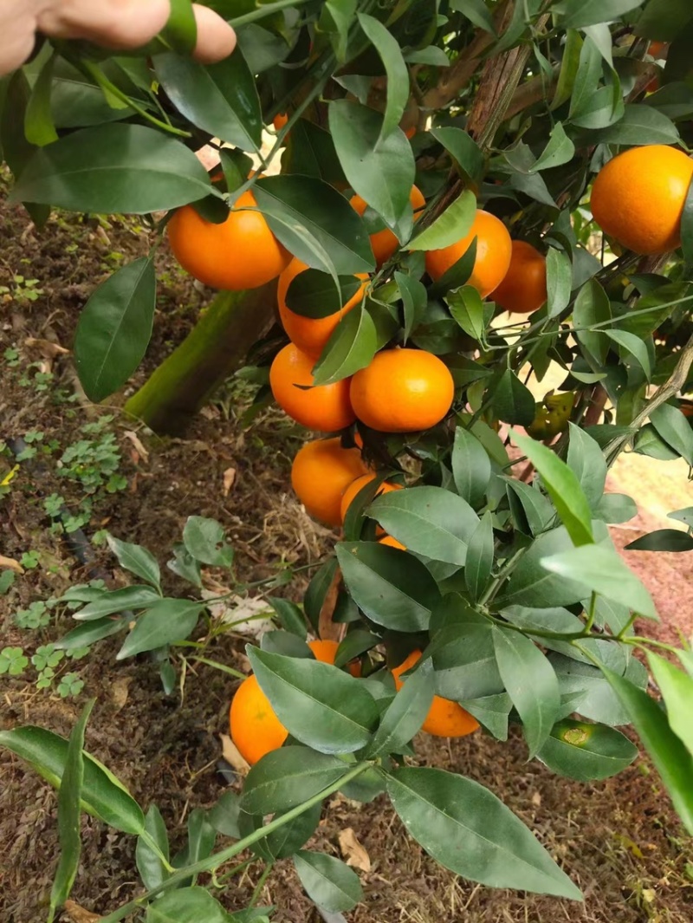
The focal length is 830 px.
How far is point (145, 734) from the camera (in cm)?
71.9
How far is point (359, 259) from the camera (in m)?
0.41
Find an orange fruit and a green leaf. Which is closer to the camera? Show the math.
Orange fruit: at (227, 247), depth ≈ 39.4 cm
Green leaf: at (70, 811), depth ≈ 34.1 cm
Compare the depths: 34.1 < 39.4
Answer: green leaf
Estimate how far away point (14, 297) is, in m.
0.89
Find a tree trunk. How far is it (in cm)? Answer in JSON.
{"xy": [204, 360], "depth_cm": 85.7}
